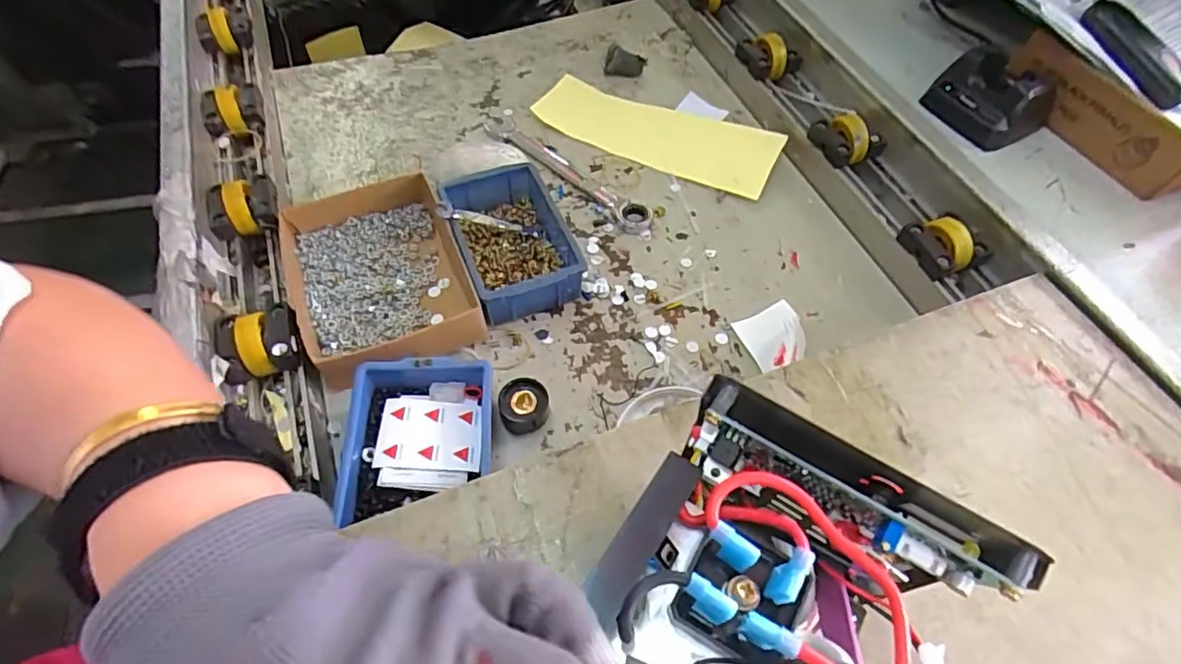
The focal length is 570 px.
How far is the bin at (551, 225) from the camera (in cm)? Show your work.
Edges: (489, 169), (545, 311)
True span across the line of sight ~ 13.9 cm
Span in pixels = sqrt((545 - 489)**2 + (311 - 169)**2) = 153 px
Distance from the camera = focal length * true span / span in pixels = 570 * 13.9 / 153 = 51.8 cm
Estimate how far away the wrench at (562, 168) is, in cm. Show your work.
Edges: (485, 126), (650, 227)
True span across the line of sight ~ 20.7 cm
Span in pixels = sqrt((650 - 485)**2 + (227 - 126)**2) = 193 px
Distance from the camera = focal length * true span / span in pixels = 570 * 20.7 / 193 = 61.1 cm
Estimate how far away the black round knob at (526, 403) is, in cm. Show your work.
Edges: (523, 377), (523, 435)
True span across the line of sight ~ 4.6 cm
Span in pixels = 435 - 377 = 58 px
Distance from the camera = focal length * true span / span in pixels = 570 * 4.6 / 58 = 45.2 cm
